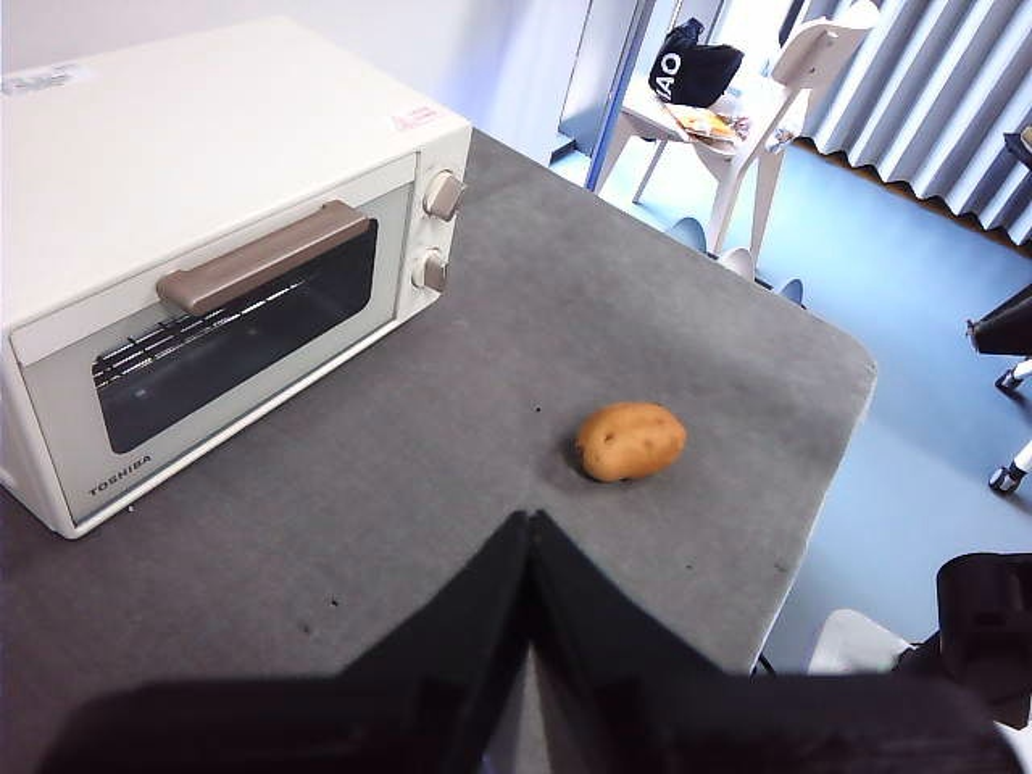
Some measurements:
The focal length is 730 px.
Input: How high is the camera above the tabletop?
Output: It's 46.3 centimetres up.
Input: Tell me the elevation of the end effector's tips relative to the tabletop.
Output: The drop is 35.7 centimetres.
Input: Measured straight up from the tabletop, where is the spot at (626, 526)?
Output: It's 0.0 centimetres up.
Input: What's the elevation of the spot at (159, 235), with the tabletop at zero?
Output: Its height is 20.3 centimetres.
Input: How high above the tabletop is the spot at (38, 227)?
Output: It's 20.3 centimetres up.
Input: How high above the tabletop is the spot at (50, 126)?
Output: It's 20.6 centimetres up.
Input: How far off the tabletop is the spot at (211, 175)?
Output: Its height is 20.5 centimetres.
